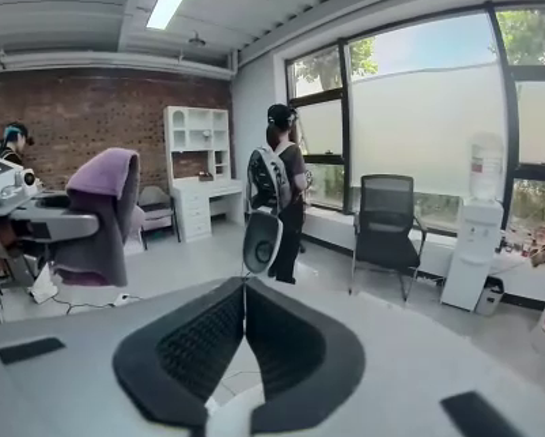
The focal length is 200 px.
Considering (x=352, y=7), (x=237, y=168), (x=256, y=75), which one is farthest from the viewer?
(x=237, y=168)

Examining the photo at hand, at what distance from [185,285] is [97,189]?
1986 millimetres

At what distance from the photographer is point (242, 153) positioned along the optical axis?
3363 millimetres

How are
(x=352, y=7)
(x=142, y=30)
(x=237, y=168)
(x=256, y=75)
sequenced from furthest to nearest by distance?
1. (x=237, y=168)
2. (x=256, y=75)
3. (x=142, y=30)
4. (x=352, y=7)

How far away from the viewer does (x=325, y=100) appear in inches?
94.13

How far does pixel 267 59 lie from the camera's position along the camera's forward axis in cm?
245.9

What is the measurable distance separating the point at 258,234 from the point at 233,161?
246.7 centimetres

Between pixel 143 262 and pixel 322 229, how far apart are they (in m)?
2.240

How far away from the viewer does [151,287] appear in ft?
5.825

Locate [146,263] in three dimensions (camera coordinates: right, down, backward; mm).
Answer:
(-1466, 584, -2160)

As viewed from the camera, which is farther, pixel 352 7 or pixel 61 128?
pixel 61 128

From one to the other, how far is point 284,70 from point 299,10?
937mm

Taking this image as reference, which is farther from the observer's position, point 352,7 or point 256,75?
point 256,75

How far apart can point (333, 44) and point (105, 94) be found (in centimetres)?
322.5

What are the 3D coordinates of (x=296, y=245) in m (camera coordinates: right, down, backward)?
(0.197, 0.220, -1.673)

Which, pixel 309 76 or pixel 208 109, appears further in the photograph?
pixel 208 109

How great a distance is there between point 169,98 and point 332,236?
122.59 inches

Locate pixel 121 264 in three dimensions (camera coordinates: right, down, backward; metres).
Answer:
(-0.166, 0.059, -0.195)

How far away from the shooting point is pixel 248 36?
2.203 m

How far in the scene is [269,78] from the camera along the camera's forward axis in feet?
8.312

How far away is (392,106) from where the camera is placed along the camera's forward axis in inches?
74.94

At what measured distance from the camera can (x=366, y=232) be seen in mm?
1937

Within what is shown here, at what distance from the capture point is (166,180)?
2.897 m
